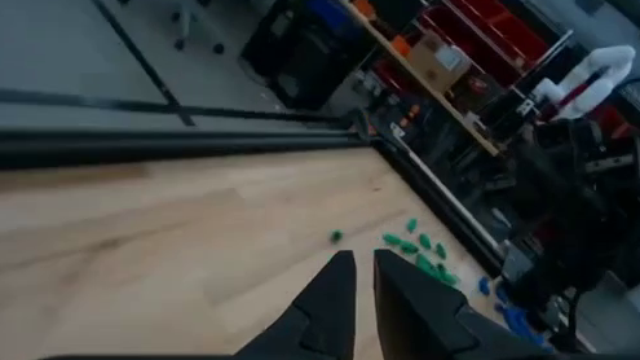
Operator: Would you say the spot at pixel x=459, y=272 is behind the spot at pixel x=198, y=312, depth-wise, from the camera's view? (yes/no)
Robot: Yes
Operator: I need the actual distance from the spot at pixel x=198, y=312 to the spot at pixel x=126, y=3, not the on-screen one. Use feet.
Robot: Close to 9.2 ft.
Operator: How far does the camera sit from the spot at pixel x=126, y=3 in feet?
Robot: Depth: 8.5 ft.
